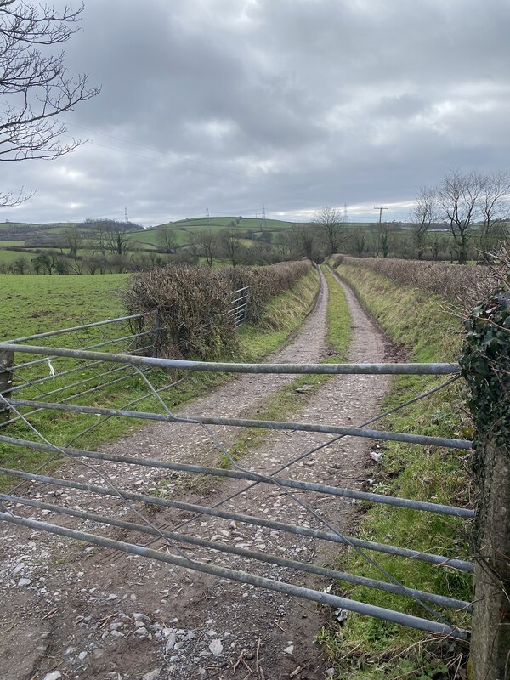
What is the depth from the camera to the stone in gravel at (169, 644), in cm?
291.6
